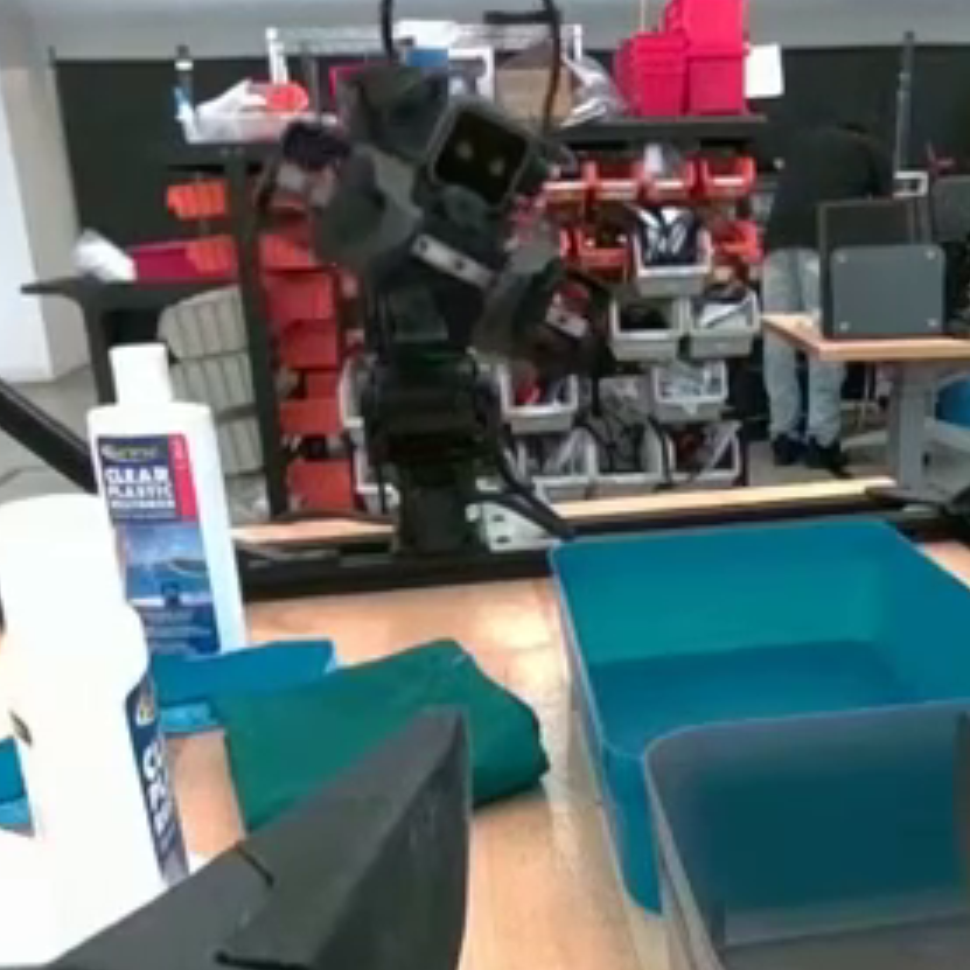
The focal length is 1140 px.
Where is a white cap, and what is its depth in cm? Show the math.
Pixel: (50, 541)
Endpoints: (44, 499), (66, 620)
Size in pixels = √((66 − 44)² + (620 − 499)²) = 123 px
Actual size ≈ 3.1 cm
Depth = focal length × actual size / size in pixels = 1140 × 3.1 / 123 = 28.7 cm
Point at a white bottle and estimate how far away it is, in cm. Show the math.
Pixel: (152, 435)
Endpoints: (137, 344), (189, 651)
Size in pixels = √((189 − 137)² + (651 − 344)²) = 311 px
Actual size ≈ 15.8 cm
Depth = focal length × actual size / size in pixels = 1140 × 15.8 / 311 = 57.9 cm
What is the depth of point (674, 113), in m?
2.25
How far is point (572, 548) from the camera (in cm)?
60.8
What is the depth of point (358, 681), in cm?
53.7
